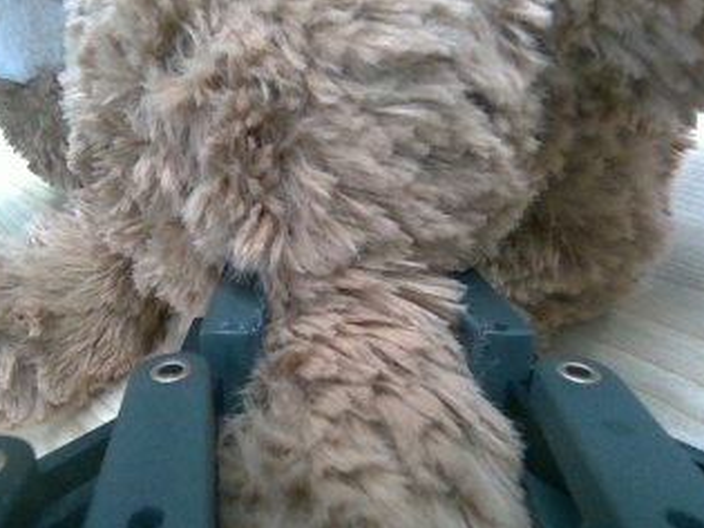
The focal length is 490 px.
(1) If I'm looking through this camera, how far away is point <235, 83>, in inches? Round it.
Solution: ~3 in
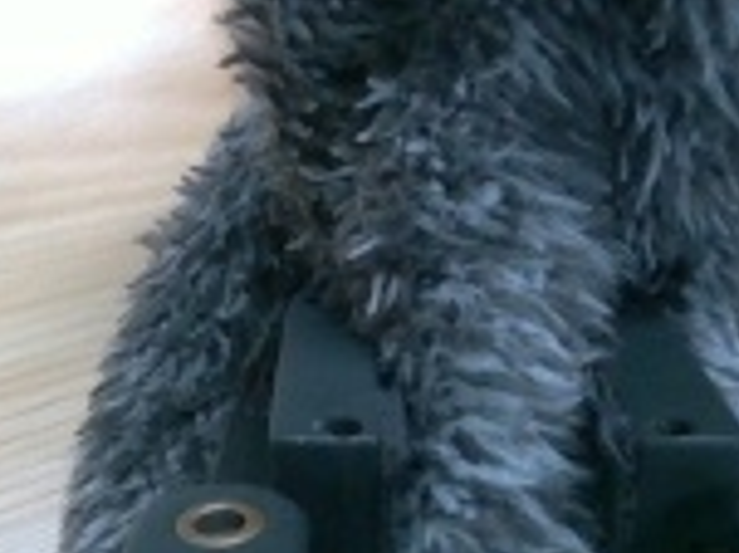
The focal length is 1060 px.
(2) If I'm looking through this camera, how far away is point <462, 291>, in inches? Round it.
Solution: ~4 in
